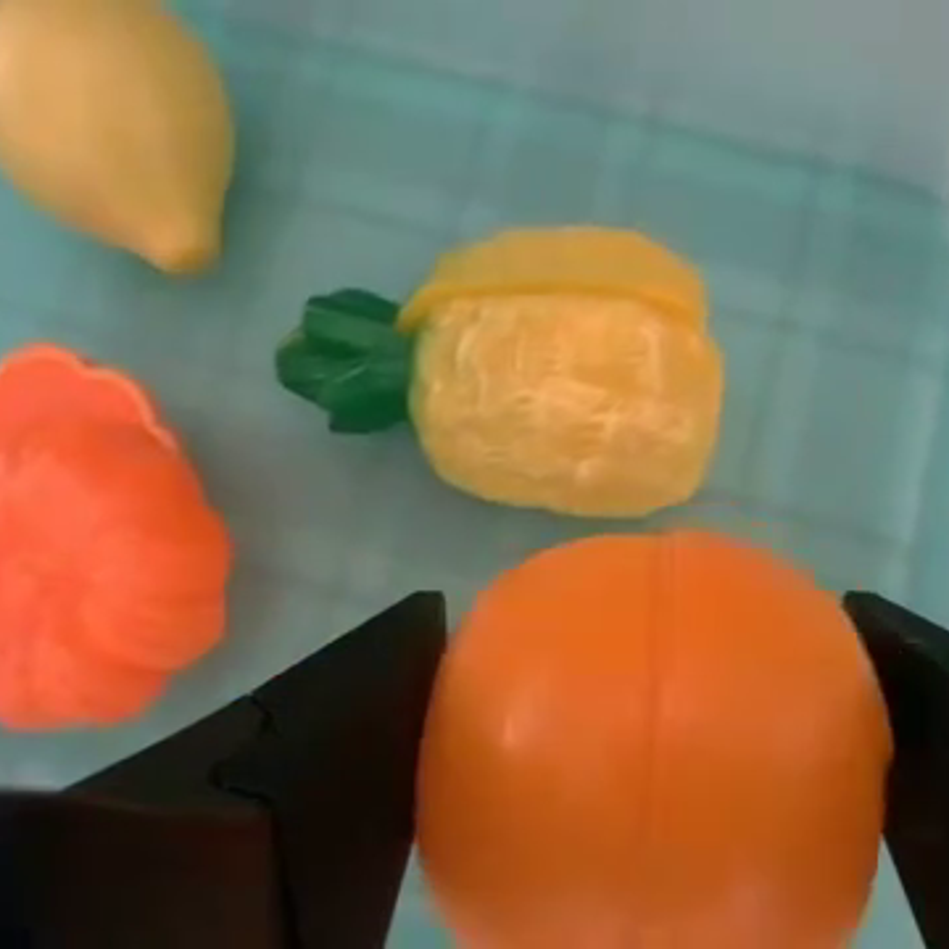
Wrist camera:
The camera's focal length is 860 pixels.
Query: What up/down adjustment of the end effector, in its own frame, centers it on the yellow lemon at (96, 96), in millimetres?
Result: Up 68mm.
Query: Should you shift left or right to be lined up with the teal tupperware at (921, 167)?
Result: Right.
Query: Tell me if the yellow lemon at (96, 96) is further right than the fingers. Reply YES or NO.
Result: NO.
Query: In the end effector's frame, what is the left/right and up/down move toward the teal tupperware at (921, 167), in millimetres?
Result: Right 67mm and up 57mm.
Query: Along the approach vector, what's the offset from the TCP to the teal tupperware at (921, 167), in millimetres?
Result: 103mm.
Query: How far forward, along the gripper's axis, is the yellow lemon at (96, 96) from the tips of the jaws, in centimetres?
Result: 6.1cm.
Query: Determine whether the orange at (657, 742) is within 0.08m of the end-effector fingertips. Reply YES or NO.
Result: YES.
